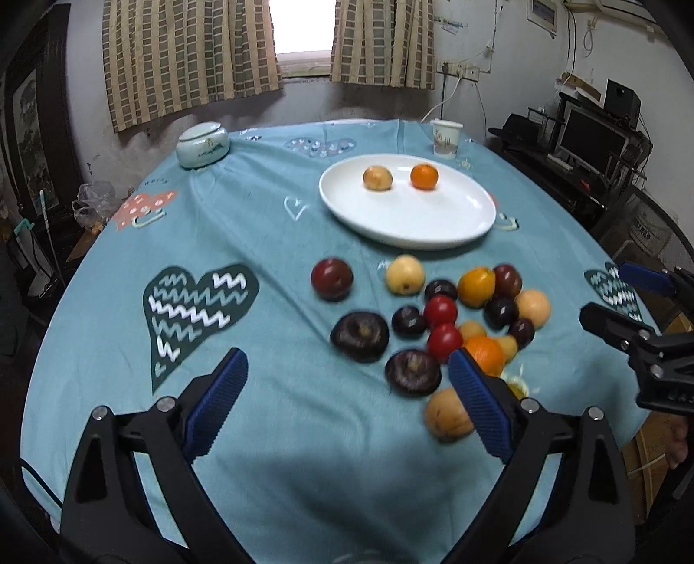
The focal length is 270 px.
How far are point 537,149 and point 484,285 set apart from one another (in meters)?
1.230

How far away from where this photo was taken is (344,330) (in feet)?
0.676

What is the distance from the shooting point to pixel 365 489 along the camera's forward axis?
0.135m

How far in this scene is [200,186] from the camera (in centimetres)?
43.5

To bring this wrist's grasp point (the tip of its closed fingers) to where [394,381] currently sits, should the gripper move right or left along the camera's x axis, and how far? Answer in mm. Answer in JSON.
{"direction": "right", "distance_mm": 35}

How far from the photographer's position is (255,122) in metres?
1.045

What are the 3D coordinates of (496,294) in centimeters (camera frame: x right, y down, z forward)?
(15.2, 2.0, 24.1)

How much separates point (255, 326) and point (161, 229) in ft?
0.850

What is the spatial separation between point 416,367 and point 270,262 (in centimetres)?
19.3

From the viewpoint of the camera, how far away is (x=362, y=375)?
0.664 feet

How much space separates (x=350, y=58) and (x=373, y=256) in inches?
40.36

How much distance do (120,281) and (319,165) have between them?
0.396 meters

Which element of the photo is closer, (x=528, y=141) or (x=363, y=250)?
(x=363, y=250)

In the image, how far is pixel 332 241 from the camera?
317 millimetres

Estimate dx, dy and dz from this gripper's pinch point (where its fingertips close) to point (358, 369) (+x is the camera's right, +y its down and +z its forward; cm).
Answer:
(0.9, 4.1, 7.5)

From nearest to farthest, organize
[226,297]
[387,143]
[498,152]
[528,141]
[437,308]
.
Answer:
1. [437,308]
2. [226,297]
3. [387,143]
4. [528,141]
5. [498,152]

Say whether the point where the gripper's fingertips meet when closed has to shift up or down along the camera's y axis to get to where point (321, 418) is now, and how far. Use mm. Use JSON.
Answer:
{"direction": "down", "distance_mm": 71}

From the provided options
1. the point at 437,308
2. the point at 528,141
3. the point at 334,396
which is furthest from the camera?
the point at 528,141

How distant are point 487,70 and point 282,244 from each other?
1.475m

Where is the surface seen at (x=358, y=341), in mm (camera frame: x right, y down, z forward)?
(9, 51, 202)

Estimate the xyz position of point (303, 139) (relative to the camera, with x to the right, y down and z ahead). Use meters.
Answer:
(-0.108, -0.337, 0.595)

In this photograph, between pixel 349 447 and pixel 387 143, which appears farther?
pixel 387 143

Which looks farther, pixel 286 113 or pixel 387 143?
pixel 286 113

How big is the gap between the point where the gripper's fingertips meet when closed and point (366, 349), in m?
0.075

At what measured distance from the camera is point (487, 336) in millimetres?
183

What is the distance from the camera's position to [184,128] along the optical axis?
95.9cm

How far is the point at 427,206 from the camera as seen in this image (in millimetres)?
376
